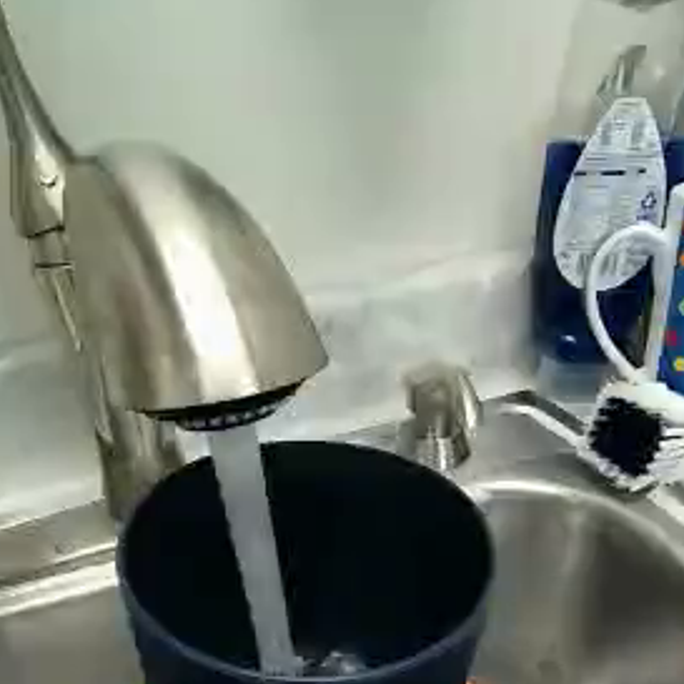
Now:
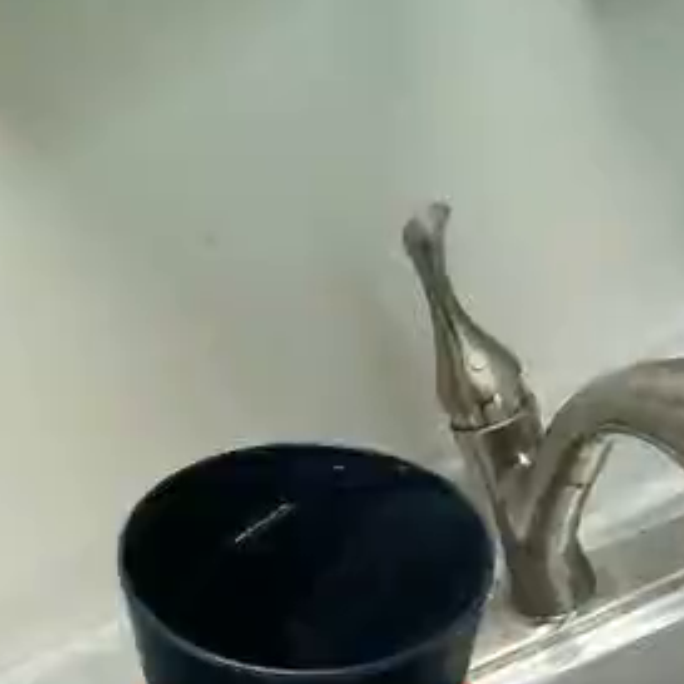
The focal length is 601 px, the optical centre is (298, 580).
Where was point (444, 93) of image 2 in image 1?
out of view
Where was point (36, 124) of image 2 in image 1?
out of view
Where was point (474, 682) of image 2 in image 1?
[39, 583]
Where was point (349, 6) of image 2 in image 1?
out of view
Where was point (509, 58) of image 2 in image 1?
out of view
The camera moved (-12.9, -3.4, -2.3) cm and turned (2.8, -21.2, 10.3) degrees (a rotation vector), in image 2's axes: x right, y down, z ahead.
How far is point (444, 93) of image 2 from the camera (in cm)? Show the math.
In image 1: out of view, so can't triangulate
Depth by eye ≈ 34.7 cm
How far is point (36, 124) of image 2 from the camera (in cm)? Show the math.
In image 1: out of view, so can't triangulate
Depth by eye ≈ 33.2 cm
